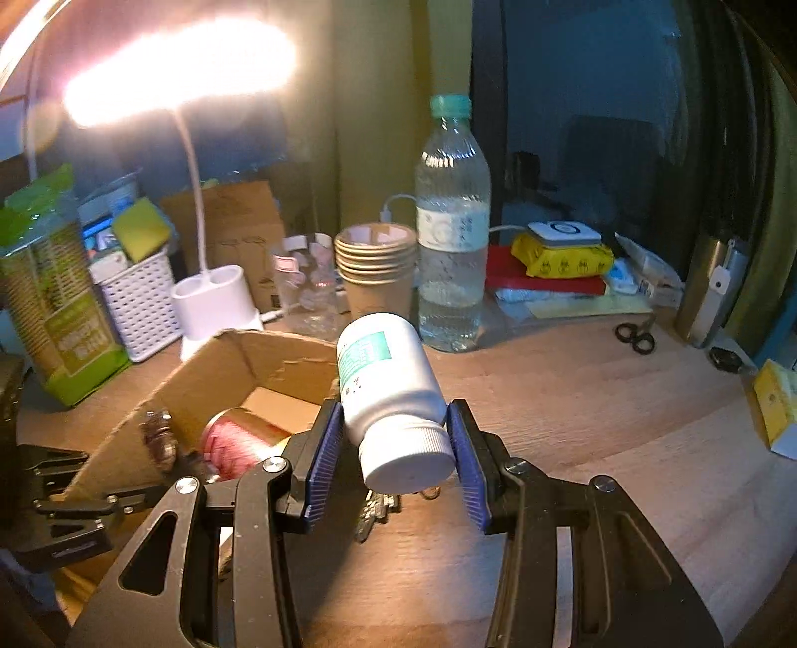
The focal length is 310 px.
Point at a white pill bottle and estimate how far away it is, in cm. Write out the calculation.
Position in the image: (391, 397)
Endpoints: (344, 412), (441, 393)
Size in pixels = √((441 − 344)² + (412 − 393)²) = 99 px
Actual size ≈ 3.7 cm
Depth = focal length × actual size / size in pixels = 310 × 3.7 / 99 = 11.6 cm
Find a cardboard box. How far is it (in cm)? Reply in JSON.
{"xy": [242, 215], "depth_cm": 28.9}
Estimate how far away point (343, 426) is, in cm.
11.6
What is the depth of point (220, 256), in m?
0.326
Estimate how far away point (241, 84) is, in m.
0.269
